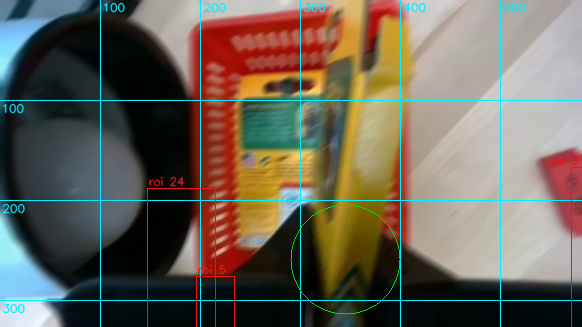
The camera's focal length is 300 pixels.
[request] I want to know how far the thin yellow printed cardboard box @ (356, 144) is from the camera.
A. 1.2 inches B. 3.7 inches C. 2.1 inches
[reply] C. 2.1 inches
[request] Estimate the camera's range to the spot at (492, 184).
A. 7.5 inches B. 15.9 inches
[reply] A. 7.5 inches
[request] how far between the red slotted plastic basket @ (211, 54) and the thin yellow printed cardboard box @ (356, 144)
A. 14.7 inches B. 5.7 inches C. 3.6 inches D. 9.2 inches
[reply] B. 5.7 inches
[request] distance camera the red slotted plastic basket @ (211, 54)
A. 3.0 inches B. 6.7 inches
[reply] B. 6.7 inches
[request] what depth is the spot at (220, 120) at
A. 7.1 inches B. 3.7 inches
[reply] A. 7.1 inches
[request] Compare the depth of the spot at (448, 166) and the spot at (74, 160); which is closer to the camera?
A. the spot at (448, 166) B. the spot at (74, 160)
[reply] B. the spot at (74, 160)
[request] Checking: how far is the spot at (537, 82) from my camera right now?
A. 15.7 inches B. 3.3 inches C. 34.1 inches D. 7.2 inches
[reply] D. 7.2 inches
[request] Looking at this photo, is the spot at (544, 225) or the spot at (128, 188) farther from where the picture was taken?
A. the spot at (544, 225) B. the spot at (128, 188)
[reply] A. the spot at (544, 225)
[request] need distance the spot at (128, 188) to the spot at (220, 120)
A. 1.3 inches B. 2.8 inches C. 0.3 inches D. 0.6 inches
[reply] B. 2.8 inches
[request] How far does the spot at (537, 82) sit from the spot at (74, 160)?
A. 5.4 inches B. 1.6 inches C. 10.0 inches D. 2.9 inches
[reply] C. 10.0 inches
